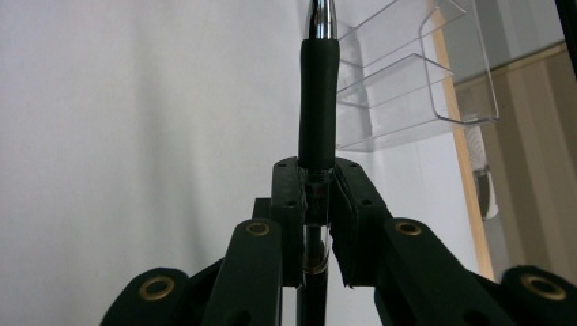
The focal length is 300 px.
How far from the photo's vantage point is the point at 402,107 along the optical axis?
0.190m

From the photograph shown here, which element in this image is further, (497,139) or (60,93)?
(497,139)

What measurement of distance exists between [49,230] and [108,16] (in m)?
0.110

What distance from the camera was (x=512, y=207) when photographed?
4.001 ft

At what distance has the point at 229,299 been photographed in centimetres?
5.0

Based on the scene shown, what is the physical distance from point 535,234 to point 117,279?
1500mm

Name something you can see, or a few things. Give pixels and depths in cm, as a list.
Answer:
- black pen [317,102]: 9.2 cm

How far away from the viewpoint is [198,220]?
0.163 metres

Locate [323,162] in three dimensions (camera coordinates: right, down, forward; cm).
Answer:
(1.1, 0.0, 9.5)

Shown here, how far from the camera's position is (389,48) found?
0.195 m

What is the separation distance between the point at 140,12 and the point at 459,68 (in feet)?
0.709

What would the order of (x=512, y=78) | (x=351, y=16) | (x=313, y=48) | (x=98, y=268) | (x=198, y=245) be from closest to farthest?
(x=313, y=48) → (x=98, y=268) → (x=198, y=245) → (x=351, y=16) → (x=512, y=78)

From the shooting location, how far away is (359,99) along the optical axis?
21.7cm

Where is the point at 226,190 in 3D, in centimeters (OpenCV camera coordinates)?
(-3.6, 1.6, 17.7)

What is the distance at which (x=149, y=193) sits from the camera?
0.493ft

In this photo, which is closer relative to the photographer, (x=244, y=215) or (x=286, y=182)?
(x=286, y=182)

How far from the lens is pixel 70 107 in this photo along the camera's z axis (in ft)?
0.447

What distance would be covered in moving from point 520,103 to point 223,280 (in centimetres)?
149.0
